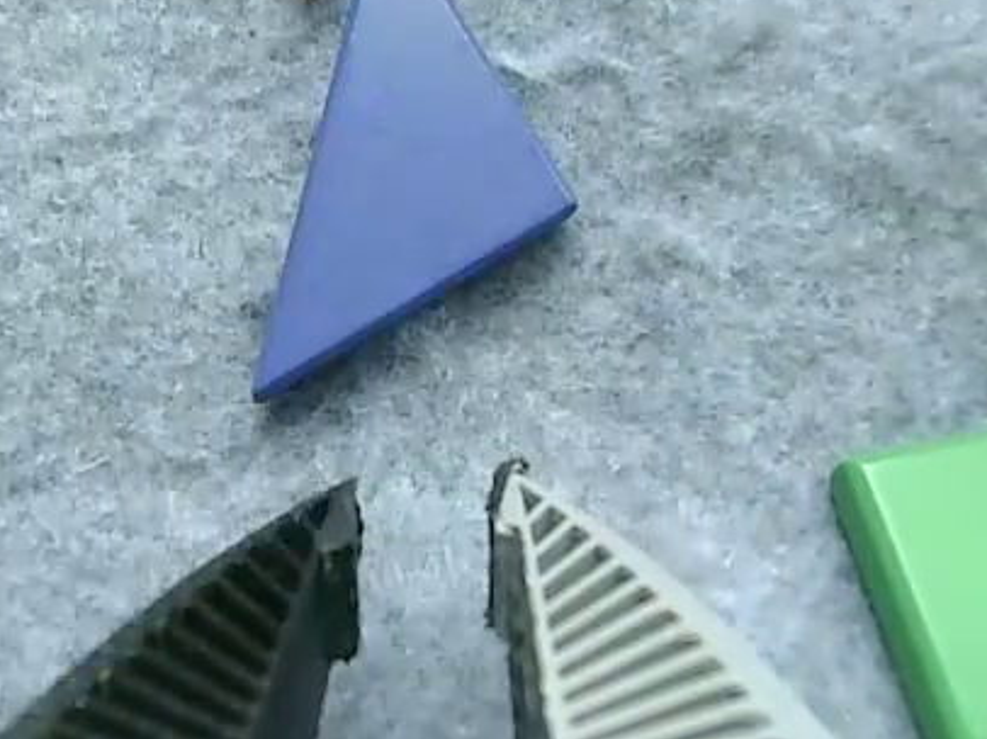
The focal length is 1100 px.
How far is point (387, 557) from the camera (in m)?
0.138
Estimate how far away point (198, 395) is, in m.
0.144
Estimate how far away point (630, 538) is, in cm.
13.7
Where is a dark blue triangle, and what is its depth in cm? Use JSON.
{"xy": [431, 183], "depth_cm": 13.7}
